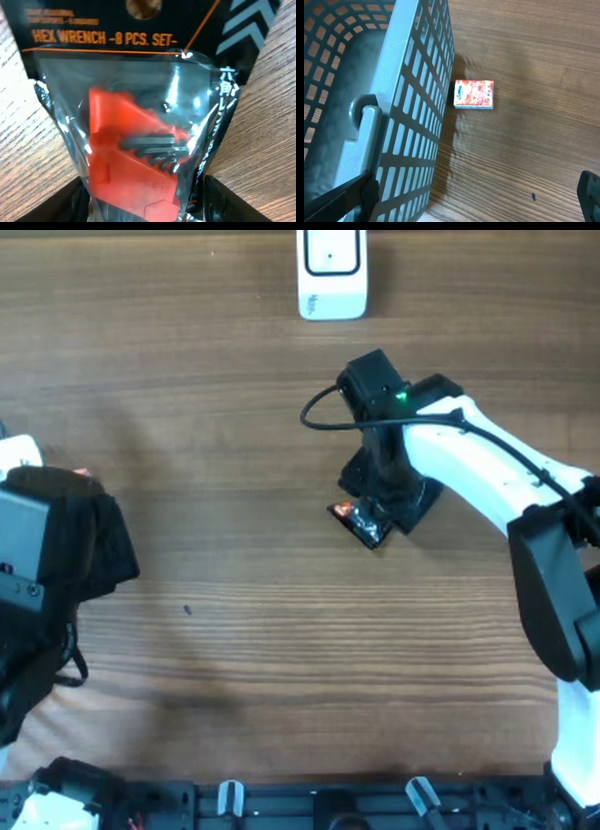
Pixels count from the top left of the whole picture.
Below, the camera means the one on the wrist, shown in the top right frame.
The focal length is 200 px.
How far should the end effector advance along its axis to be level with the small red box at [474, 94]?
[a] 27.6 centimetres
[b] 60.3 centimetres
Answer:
[a] 27.6 centimetres
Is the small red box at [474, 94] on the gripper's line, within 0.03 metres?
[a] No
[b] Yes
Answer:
[a] No
